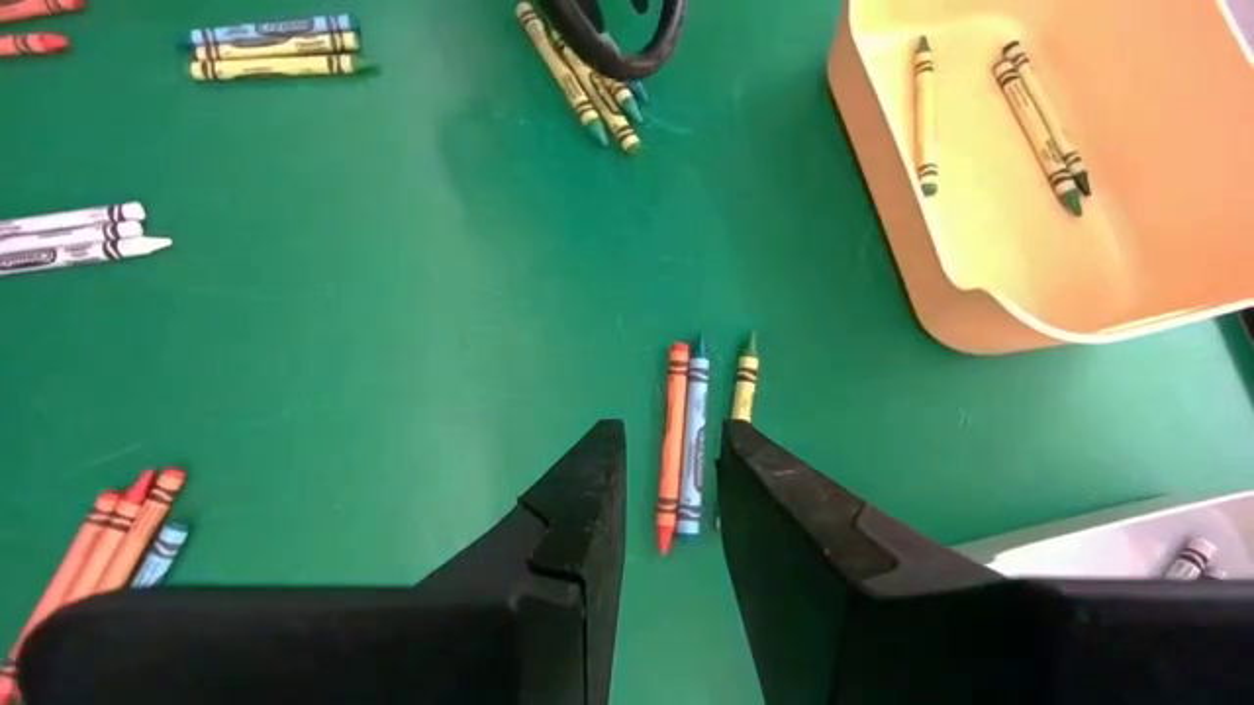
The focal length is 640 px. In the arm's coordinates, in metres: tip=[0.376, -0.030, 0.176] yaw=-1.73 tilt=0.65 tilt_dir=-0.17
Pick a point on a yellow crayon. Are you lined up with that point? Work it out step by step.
Yellow crayon: at (743, 392)
Going straight down, the gripper lands at: (644, 513)
Gap right in the image ≈ 0.044 m
Gap up in the image ≈ 0.052 m
Image right, in the arm's axes = (cos(yaw), sin(yaw)) = (cos(-1.73), sin(-1.73)) = (-0.159, -0.987)
Image up, in the arm's axes = (-sin(yaw), cos(yaw)) = (0.987, -0.159)
Move = gap right · image right + gap up · image up = 0.044 · (-0.159, -0.987) + 0.052 · (0.987, -0.159) = (0.044, -0.052) m
Goal = tip + move = (0.376, -0.030) + (0.044, -0.052) = (0.420, -0.082) m
Length of the move = √(0.044² + (-0.052)²) = 0.068 m
Lined up (within 0.02 m)? 0.068 ≥ 0.02, so no
